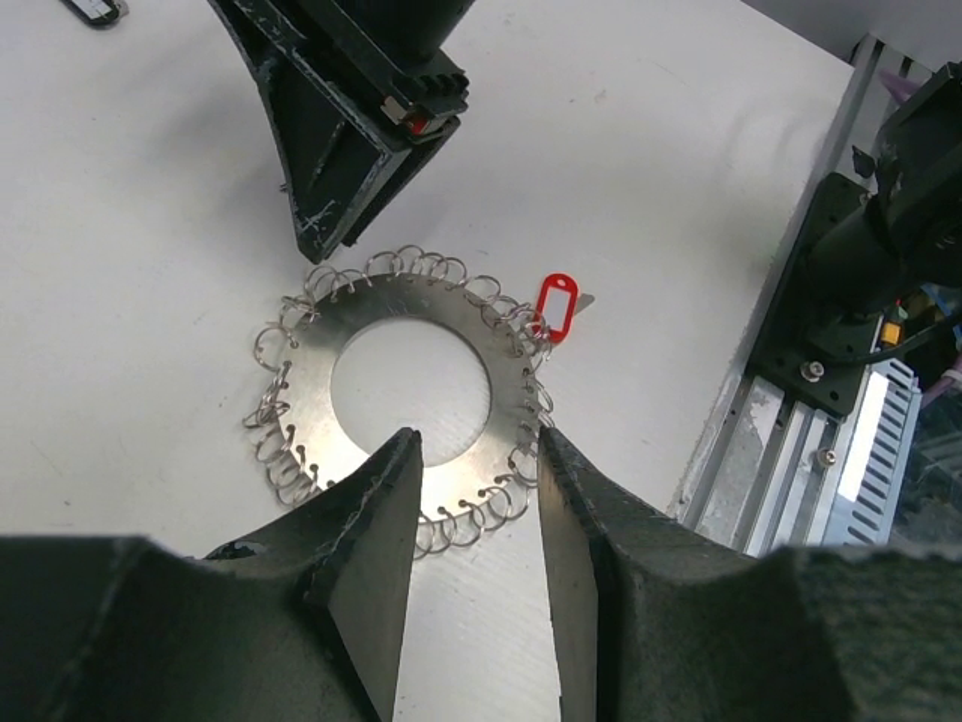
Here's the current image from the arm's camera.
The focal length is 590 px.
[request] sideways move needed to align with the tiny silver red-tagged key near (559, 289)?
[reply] 0.046 m to the right
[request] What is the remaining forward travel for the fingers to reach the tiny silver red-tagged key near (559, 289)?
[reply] 0.188 m
